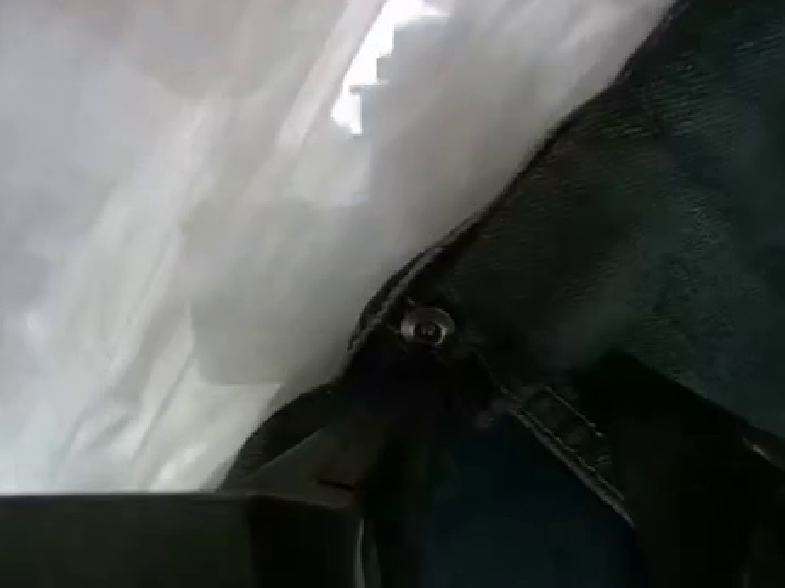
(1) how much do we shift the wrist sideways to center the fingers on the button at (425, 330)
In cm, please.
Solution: 1.8 left
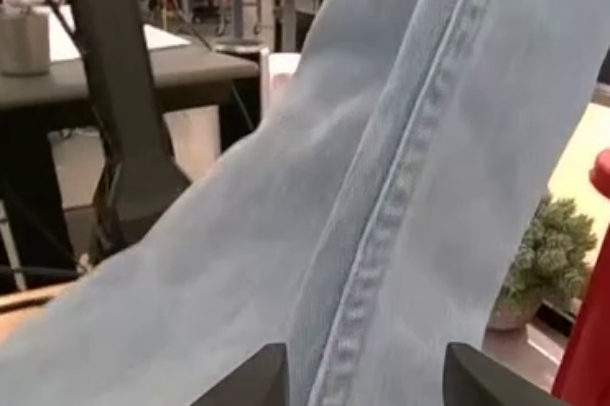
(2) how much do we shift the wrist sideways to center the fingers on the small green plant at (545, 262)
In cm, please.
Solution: 18.2 right
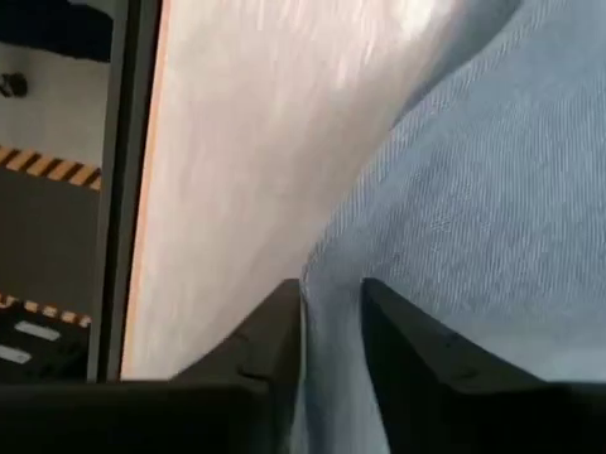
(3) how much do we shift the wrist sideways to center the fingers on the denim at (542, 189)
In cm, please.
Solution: 6.9 right
